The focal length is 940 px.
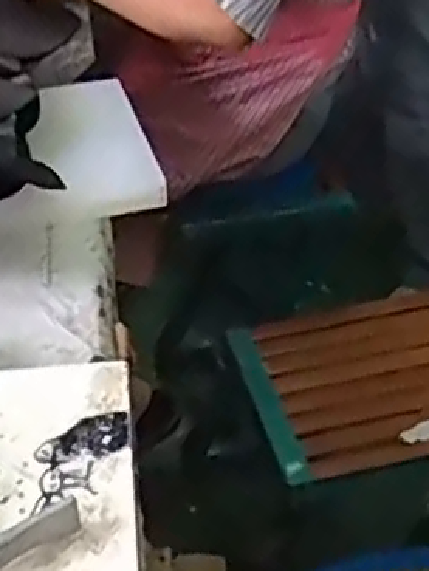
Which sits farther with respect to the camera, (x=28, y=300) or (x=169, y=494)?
(x=169, y=494)

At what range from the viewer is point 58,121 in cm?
93.6

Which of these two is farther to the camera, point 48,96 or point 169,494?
point 169,494

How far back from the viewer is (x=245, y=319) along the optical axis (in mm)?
1678

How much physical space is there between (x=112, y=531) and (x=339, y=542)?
104.4cm

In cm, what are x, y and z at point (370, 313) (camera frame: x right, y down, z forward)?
(17.2, 3.2, 103.5)

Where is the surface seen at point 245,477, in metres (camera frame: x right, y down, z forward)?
(0.051, 0.320, 1.538)

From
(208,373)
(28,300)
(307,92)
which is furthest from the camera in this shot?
(208,373)

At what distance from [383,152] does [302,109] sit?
492 millimetres

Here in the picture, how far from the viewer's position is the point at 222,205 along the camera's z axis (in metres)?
1.235

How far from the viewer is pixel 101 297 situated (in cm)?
70.2

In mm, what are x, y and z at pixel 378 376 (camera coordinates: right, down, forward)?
(172, 96, 978)

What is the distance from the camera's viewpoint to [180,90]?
46.47 inches

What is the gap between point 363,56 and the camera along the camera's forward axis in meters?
1.509

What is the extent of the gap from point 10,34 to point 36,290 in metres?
0.470

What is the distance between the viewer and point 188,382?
1.779 metres

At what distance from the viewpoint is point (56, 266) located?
727 millimetres

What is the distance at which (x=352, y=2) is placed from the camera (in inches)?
46.63

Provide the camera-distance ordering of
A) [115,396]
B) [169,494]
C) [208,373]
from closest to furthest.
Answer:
[115,396] → [169,494] → [208,373]

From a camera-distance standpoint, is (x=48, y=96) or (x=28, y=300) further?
(x=48, y=96)

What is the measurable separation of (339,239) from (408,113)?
0.257 metres

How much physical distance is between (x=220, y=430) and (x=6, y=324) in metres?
1.109

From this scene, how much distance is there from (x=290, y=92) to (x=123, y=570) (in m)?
0.820
